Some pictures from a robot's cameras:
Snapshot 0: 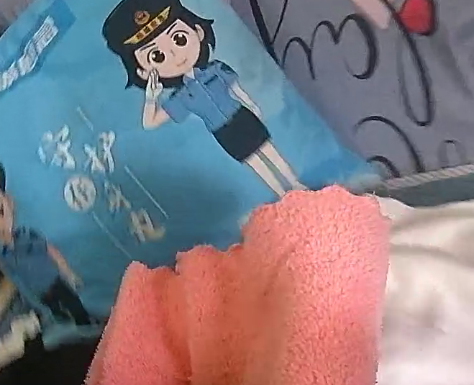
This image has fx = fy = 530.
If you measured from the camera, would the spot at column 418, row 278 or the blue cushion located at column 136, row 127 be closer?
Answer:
The spot at column 418, row 278.
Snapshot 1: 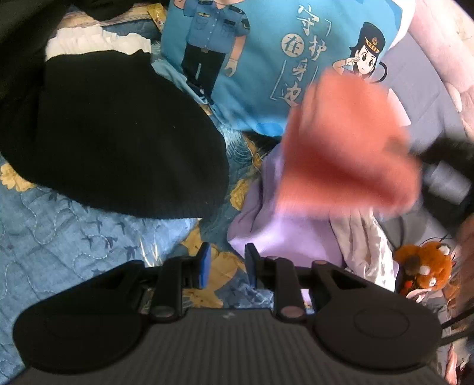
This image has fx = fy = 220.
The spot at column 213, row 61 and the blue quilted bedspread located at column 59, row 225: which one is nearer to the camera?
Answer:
The blue quilted bedspread located at column 59, row 225.
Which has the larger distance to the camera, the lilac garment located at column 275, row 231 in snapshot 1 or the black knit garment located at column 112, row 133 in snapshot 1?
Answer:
The lilac garment.
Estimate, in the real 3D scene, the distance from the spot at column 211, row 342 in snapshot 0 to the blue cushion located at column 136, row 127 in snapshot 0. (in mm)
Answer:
Around 396 millimetres.
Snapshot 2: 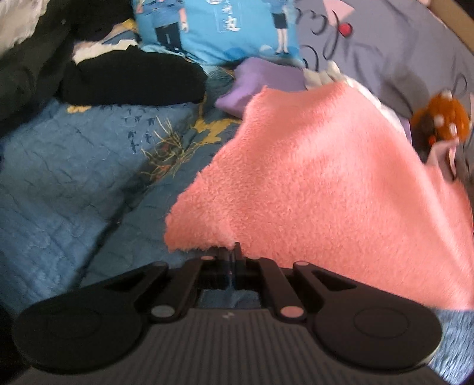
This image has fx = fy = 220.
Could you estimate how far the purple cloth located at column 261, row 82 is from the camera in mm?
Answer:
Around 352 millimetres.
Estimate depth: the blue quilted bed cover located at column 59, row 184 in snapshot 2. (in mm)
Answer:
Around 202 millimetres.
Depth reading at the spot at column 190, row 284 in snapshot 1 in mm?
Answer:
Around 97 millimetres.
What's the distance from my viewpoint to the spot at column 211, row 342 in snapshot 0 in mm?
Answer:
Around 153 millimetres.
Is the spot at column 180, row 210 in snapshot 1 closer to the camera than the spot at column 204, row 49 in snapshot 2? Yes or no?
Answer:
Yes.
